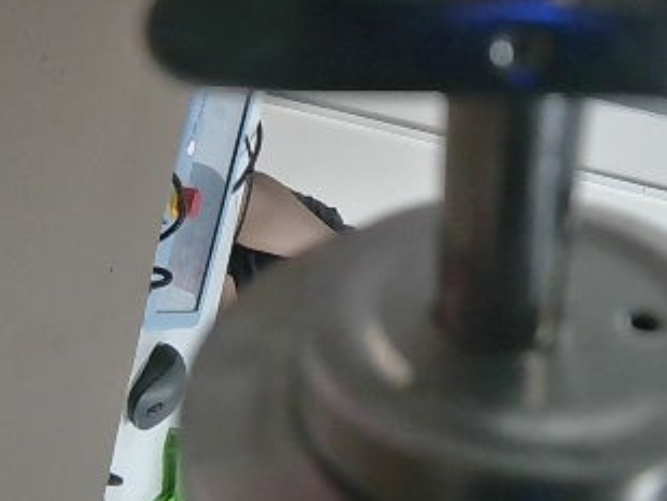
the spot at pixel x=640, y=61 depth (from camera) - 10.4 centimetres
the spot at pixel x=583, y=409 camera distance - 10.9 centimetres
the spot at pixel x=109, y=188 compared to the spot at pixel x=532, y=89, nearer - The spot at pixel x=532, y=89
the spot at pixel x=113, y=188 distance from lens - 53.9 centimetres
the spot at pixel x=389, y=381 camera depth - 11.4 centimetres
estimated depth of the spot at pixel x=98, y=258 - 54.4 centimetres
